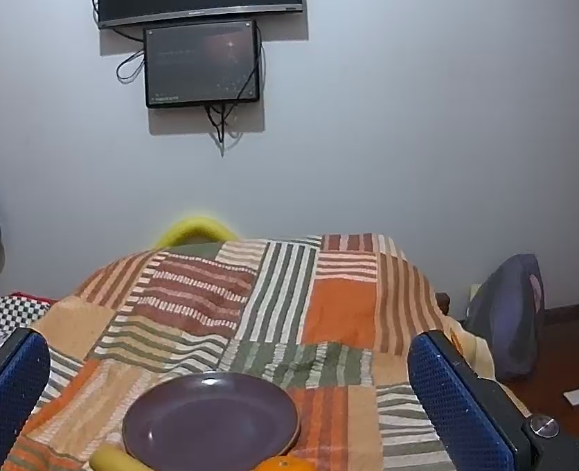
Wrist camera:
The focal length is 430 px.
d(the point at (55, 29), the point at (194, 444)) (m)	1.56
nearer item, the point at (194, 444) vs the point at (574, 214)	point at (194, 444)
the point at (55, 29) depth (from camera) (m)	1.32
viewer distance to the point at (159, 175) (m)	1.49
